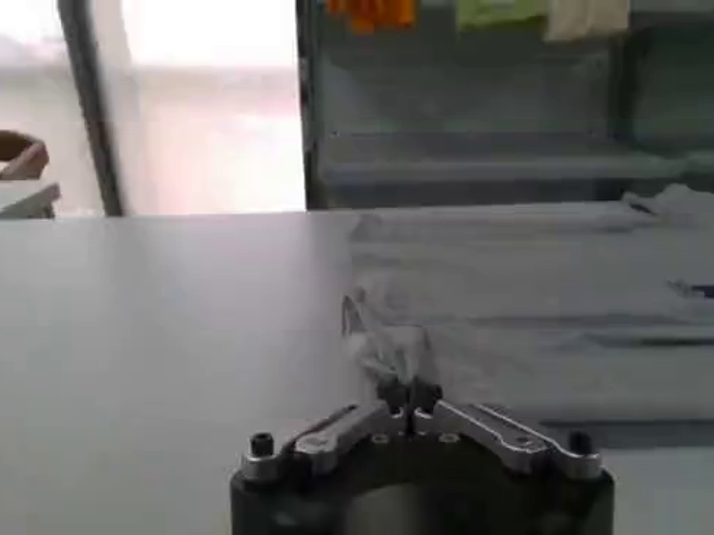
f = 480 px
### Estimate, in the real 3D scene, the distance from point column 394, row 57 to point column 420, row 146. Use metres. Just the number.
0.28

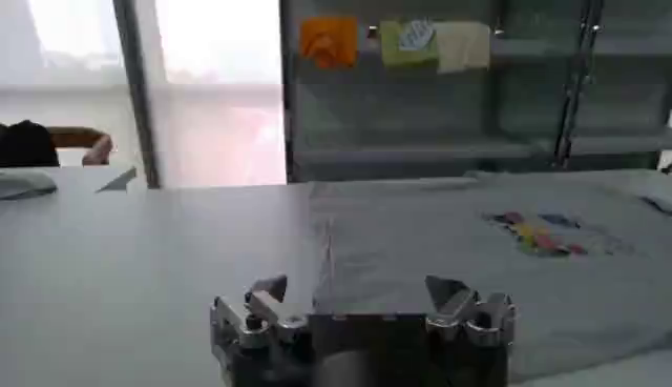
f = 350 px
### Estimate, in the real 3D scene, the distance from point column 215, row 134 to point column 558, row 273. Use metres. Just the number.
1.62

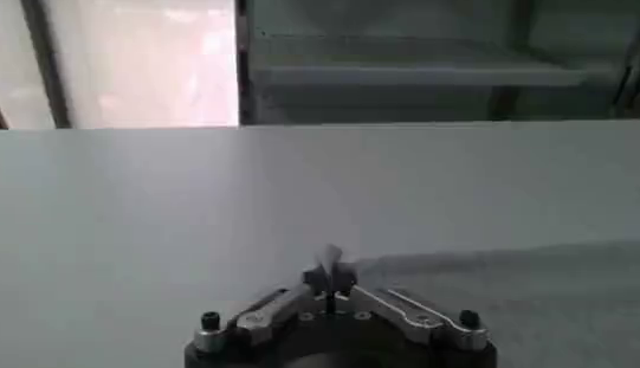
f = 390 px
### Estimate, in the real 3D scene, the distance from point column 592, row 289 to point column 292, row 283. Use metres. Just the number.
0.18

